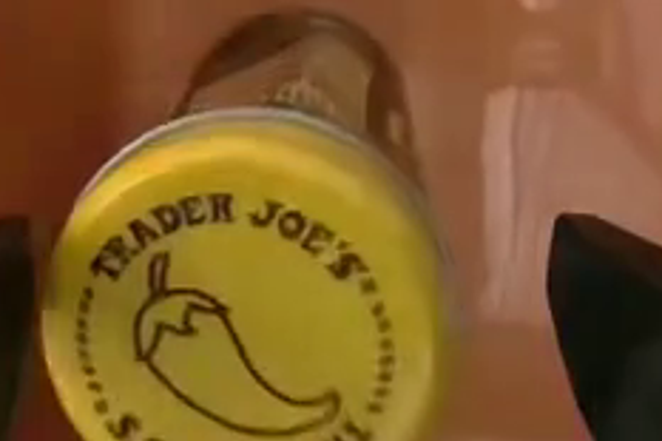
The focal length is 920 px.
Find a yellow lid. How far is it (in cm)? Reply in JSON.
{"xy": [245, 311], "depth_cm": 9.8}
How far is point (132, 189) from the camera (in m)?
0.097
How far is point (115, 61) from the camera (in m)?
0.211
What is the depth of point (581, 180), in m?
0.211
